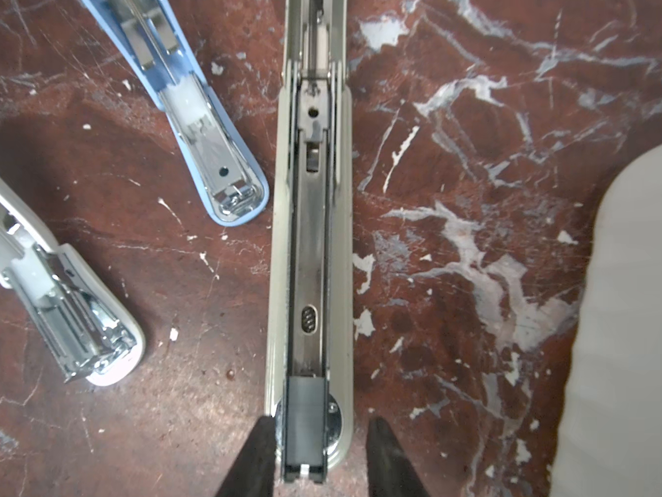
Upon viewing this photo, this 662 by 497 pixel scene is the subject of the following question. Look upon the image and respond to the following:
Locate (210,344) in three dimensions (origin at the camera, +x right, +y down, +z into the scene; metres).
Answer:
(-0.053, 0.039, 0.143)

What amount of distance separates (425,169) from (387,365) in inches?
3.24

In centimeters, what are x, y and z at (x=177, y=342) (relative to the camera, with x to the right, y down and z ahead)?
(-6.7, 3.8, 14.3)

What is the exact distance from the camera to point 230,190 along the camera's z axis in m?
0.134

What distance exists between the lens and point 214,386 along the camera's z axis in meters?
0.142

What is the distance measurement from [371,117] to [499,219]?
0.071 metres

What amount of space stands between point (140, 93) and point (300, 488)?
178mm

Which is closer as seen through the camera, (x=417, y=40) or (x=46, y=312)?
(x=46, y=312)

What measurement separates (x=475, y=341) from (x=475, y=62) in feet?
0.383

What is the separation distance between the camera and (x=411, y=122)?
5.95 inches

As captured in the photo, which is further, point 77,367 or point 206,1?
point 206,1

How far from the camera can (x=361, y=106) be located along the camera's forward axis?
151mm

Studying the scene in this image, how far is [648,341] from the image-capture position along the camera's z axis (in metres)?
0.106

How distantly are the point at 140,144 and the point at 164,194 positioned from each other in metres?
0.025

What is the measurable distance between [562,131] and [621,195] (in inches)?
1.42

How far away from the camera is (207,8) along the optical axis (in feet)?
0.499

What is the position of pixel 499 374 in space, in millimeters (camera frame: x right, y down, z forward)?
(71, 50, 146)

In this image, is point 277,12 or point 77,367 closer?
point 77,367

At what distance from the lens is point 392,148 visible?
0.493 feet

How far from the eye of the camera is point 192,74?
13.2 centimetres

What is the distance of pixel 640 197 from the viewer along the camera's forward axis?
124 millimetres
